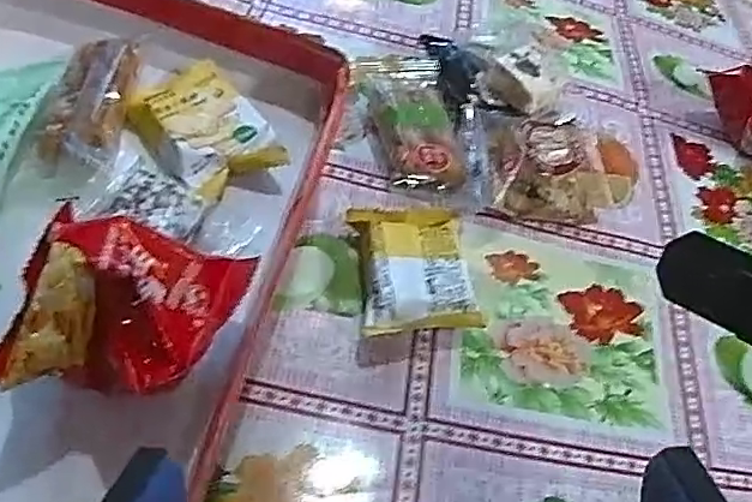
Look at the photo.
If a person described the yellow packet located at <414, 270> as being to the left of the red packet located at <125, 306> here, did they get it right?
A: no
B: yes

A

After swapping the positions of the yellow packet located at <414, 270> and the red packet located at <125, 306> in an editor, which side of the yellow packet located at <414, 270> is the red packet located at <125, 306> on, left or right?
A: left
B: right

B

